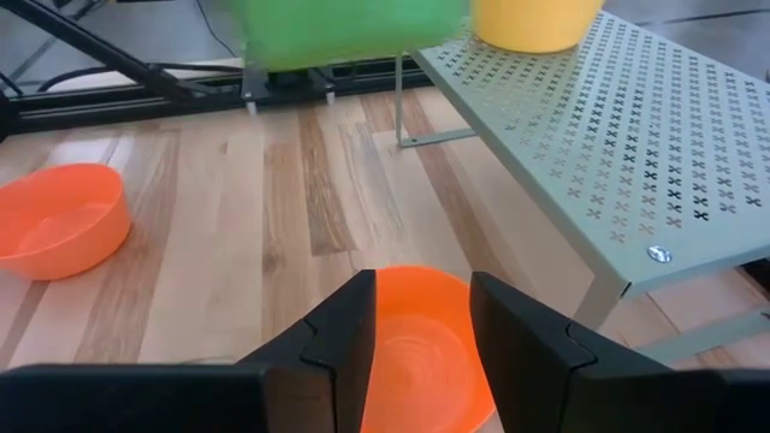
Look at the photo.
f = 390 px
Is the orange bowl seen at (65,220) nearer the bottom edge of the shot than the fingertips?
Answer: No.
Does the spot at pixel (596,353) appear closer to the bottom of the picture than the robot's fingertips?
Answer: Yes.
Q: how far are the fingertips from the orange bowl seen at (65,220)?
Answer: Roughly 42.4 cm.
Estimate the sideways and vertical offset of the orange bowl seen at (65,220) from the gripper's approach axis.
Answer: 32.9 cm left and 7.8 cm down.
